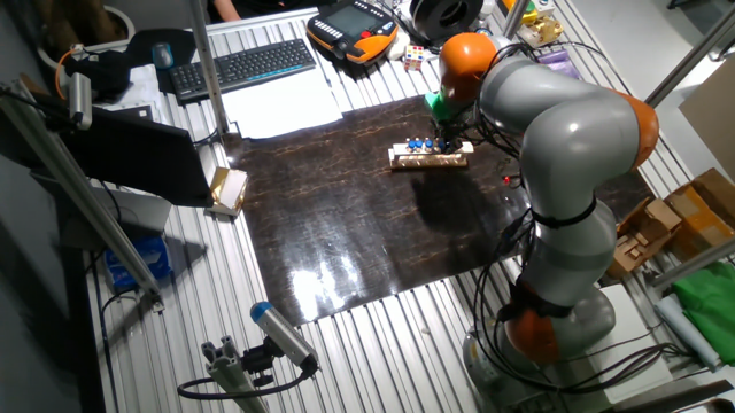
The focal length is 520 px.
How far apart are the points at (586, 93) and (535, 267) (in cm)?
31.3
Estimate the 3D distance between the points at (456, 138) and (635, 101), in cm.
59.6
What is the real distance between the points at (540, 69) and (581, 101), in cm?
12.8
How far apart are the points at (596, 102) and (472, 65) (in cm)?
32.5
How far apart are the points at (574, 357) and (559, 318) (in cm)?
9.9
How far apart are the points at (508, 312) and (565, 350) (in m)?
0.119
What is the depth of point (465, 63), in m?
1.065
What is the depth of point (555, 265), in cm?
89.9
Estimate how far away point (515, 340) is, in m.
0.973
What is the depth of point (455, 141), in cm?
137.7
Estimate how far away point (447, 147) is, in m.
1.427
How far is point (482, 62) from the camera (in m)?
1.068
